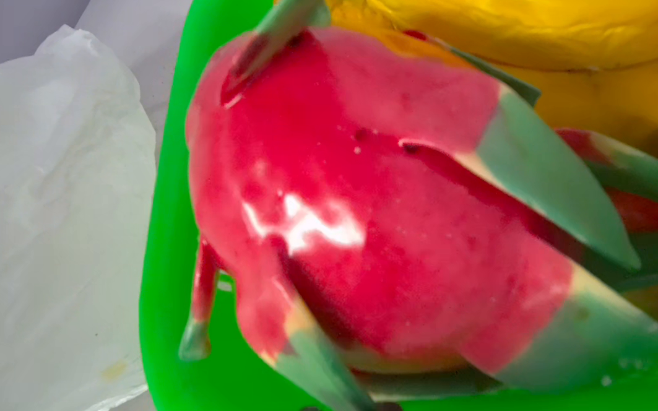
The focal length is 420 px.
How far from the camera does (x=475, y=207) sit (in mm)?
74

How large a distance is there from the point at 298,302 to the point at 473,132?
0.142 feet

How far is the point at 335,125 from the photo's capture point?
3.09 inches

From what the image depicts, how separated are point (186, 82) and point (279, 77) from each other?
0.491 ft

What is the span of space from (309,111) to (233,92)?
18 millimetres

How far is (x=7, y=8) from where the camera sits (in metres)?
0.575

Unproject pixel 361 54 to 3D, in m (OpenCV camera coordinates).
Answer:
(0.007, -0.029, 0.084)

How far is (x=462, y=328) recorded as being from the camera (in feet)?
0.257

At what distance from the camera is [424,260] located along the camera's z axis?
0.075 meters

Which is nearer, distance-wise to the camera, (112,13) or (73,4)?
(112,13)

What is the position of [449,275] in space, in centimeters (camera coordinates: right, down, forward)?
(2.2, 1.2, 7.5)

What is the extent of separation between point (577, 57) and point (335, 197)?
0.345 ft

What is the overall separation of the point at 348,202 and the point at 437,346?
0.031 metres

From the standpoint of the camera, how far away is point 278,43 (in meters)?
0.086

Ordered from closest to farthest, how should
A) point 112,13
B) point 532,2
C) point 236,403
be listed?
point 532,2 < point 236,403 < point 112,13

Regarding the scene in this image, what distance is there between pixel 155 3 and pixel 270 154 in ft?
1.668

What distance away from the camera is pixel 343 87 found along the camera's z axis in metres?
0.081

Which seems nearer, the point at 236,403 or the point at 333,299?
the point at 333,299

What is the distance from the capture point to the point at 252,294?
8.6 cm

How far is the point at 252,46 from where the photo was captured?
85mm

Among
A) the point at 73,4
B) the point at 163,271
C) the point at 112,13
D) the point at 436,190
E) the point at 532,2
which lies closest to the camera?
the point at 436,190

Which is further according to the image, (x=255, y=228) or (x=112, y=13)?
(x=112, y=13)

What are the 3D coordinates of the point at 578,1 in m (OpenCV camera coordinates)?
(0.075, -0.057, 0.120)
